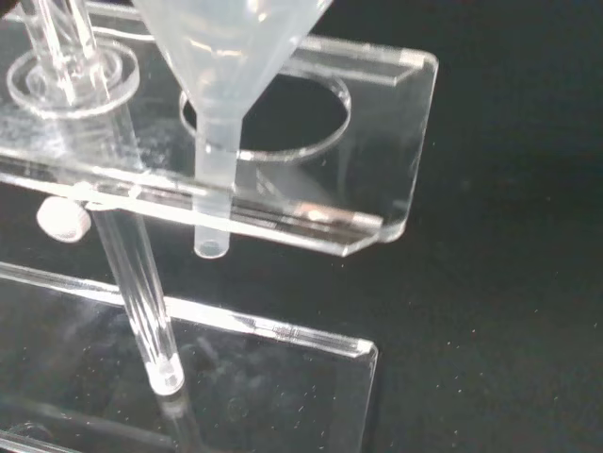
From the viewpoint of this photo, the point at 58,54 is 15.7 centimetres away.
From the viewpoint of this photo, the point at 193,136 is 14.5 centimetres away.
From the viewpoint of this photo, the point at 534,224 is 37.9 centimetres away.
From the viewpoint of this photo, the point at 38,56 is 15.9 centimetres away.
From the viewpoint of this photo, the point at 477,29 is 56.1 centimetres away.
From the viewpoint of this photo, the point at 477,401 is 29.1 centimetres away.
